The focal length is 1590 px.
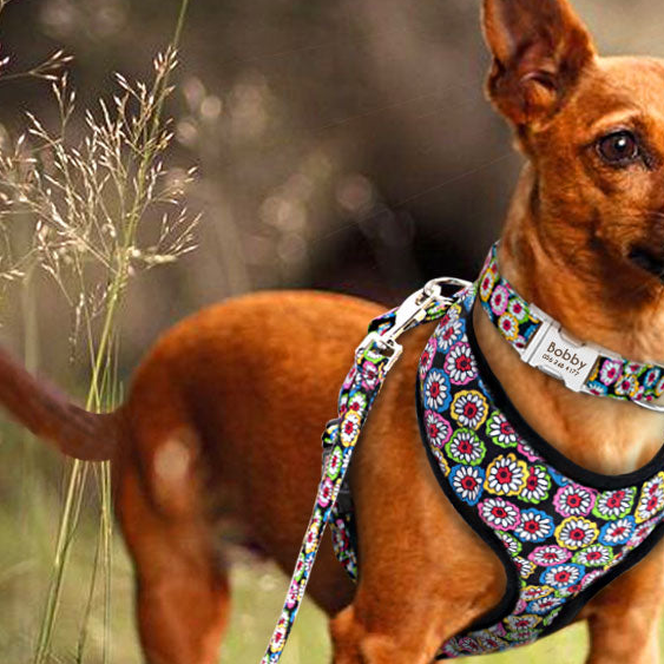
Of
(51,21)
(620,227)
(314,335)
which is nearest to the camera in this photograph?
(620,227)

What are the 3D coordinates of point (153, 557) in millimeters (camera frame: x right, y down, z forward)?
(-345, 436, 3053)

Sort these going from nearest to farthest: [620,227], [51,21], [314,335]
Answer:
[620,227], [314,335], [51,21]

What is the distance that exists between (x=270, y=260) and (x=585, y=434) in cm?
390

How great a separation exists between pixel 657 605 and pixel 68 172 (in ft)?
3.85

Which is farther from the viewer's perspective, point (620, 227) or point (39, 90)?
point (39, 90)

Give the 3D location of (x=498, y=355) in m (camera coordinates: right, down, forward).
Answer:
(0.26, 0.04, 2.46)

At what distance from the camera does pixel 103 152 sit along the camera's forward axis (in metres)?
2.54

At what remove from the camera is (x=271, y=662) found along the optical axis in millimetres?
2171

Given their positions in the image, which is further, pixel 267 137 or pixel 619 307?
pixel 267 137

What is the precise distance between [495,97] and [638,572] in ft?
2.61

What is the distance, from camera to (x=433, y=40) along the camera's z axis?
6324 mm

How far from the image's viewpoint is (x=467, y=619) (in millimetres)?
2491

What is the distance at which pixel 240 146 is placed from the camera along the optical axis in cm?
605

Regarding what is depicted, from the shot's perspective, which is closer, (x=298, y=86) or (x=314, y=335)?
(x=314, y=335)

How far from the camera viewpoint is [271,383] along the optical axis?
291 cm

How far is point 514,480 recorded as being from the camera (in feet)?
7.77

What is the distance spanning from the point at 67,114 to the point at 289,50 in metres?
3.96

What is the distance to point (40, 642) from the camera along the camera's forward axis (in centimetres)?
237

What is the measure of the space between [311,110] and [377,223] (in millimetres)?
526

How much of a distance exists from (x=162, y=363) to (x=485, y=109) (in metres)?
3.45

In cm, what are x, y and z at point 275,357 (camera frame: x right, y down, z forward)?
(-10, 5, 294)

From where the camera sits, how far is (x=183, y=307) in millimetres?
5744
